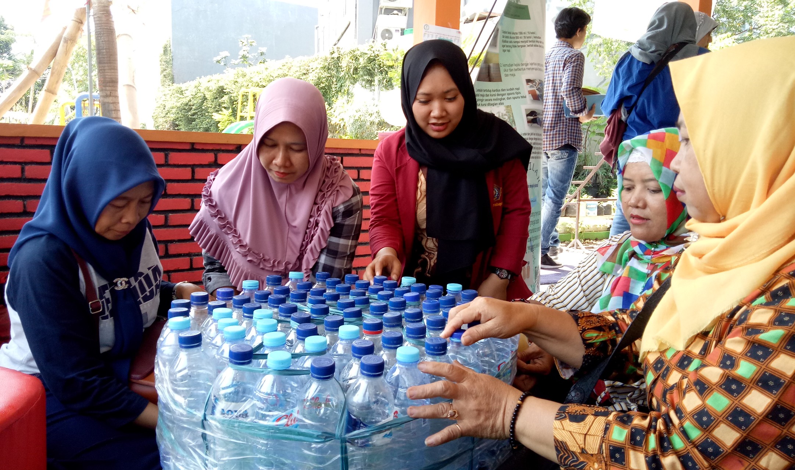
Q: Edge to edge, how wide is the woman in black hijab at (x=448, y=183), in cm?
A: 41.0 cm.
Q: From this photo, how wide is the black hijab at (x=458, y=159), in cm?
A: 29.1 cm.
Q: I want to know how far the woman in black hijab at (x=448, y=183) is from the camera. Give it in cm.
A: 158.4 cm.
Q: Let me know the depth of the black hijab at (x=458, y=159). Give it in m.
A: 1.563 m.
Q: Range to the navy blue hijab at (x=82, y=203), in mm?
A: 1197 mm.
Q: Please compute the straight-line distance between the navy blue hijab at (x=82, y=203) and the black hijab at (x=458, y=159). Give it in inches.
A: 34.1 in.
